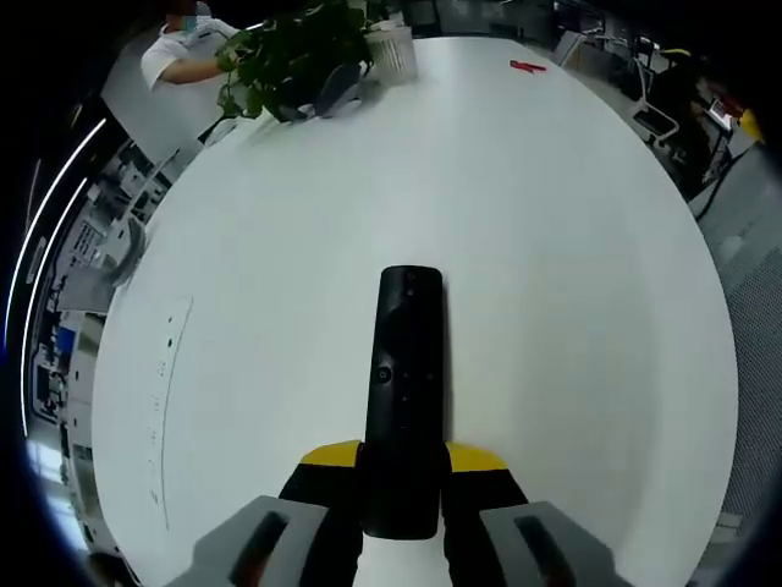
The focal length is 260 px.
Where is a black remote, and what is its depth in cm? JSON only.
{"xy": [400, 457], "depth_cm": 10.0}
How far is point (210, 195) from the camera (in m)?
0.324
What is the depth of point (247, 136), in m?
0.414
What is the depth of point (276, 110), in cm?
31.2
